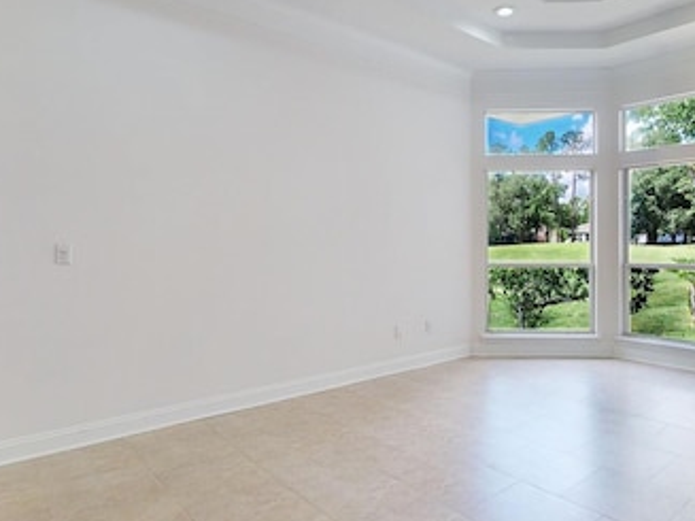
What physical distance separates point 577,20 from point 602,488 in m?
3.86

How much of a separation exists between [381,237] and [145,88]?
2347 millimetres

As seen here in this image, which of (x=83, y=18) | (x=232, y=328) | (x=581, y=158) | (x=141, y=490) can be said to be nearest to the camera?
(x=141, y=490)

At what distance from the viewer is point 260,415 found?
4.24m

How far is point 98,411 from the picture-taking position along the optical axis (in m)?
3.89

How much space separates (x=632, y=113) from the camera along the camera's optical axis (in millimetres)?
5266

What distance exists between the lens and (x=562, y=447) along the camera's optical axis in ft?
10.7

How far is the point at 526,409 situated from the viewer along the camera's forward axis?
3.99 metres

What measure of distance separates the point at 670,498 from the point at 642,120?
4.08 meters

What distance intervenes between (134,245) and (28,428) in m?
1.28

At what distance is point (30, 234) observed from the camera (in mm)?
3642

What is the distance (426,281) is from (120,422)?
2.95m

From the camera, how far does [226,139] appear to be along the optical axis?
4.29 m

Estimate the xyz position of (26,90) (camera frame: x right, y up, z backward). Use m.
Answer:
(-1.94, 1.07, -3.57)

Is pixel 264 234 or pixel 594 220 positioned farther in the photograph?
pixel 594 220

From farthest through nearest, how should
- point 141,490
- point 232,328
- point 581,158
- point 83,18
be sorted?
point 581,158
point 232,328
point 83,18
point 141,490

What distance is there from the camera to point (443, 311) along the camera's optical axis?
5.62 meters

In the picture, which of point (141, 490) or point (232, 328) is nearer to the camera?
point (141, 490)

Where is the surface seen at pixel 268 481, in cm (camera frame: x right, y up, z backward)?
(-41, -124, -312)

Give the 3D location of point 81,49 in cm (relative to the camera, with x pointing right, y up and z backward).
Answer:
(-171, 140, -373)

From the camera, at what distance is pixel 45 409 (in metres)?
3.71

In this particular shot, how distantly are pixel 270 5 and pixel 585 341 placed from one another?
4.54 m

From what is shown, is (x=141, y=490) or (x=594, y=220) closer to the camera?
(x=141, y=490)
